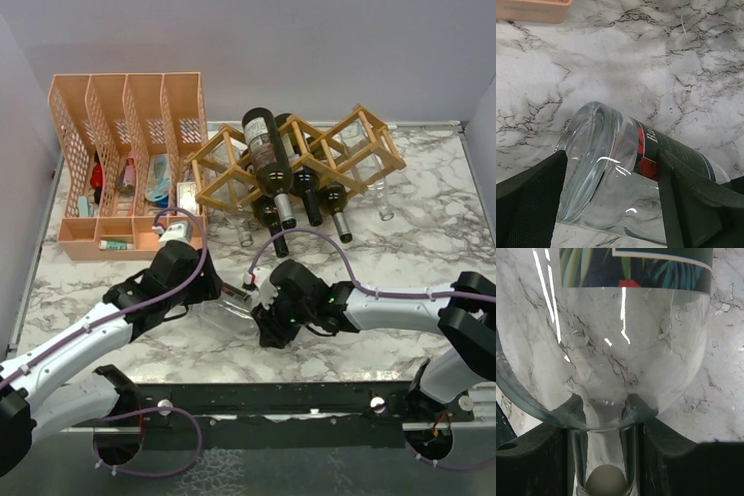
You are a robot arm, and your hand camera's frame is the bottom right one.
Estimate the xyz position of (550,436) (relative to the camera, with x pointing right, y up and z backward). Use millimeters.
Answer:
(-25, -24, -82)

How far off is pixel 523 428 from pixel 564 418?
10.3 centimetres

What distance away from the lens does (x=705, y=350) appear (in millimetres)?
133

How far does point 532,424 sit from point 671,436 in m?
0.13

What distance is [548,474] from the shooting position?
0.07 metres

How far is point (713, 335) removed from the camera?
0.13 meters

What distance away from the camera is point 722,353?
0.431 ft

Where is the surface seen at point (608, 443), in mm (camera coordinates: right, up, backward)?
(-8, -50, -157)

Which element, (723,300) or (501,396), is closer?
(723,300)

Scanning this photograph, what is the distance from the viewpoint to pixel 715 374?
13.5 centimetres

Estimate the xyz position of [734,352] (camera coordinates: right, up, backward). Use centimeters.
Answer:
(6.5, 1.1, -13.0)

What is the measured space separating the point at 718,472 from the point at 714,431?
12.1cm

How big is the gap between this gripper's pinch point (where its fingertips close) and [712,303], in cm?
8.7

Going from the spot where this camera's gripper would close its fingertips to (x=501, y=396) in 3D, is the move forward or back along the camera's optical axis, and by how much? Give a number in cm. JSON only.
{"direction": "forward", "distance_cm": 3.2}

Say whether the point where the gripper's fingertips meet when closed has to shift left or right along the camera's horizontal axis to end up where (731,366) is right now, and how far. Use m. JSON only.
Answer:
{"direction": "right", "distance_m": 0.074}

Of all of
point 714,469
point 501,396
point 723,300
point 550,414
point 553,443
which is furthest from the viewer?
point 501,396

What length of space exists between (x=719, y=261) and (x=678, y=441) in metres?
0.10

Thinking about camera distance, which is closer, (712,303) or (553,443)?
(553,443)

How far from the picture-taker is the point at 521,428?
18.4 centimetres

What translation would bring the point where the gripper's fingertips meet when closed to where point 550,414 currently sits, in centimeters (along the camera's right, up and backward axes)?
(-2.2, 0.1, 4.9)

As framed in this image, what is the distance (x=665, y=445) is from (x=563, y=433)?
4.4 centimetres

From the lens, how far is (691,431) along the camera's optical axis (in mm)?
146

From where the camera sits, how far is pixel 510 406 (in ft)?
0.60

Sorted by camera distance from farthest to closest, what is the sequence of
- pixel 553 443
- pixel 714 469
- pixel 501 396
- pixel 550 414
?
pixel 501 396 → pixel 550 414 → pixel 553 443 → pixel 714 469

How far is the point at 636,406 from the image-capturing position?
107 millimetres

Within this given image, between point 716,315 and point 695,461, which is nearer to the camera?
point 695,461
